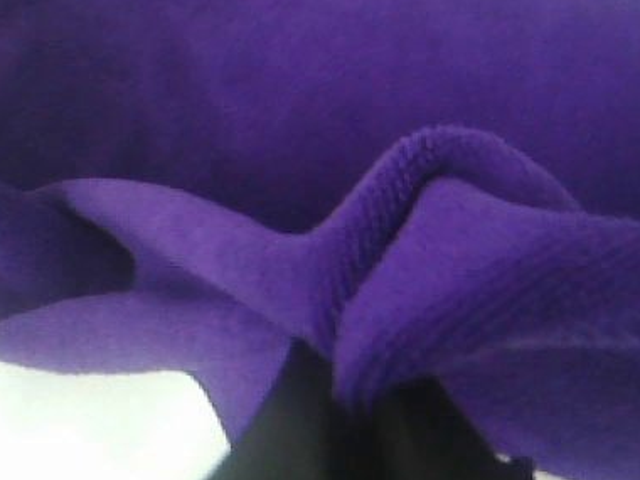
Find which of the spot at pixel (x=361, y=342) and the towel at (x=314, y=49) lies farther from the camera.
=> The towel at (x=314, y=49).
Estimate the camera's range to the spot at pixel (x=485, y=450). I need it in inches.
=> About 3.4 inches.
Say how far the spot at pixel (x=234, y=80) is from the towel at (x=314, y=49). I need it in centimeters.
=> About 2.4 centimeters.
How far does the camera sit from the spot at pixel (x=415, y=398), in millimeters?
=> About 96 millimeters.
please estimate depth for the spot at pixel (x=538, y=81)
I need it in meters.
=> About 0.207 meters.
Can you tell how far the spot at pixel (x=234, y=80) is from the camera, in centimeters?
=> About 23.5 centimeters.
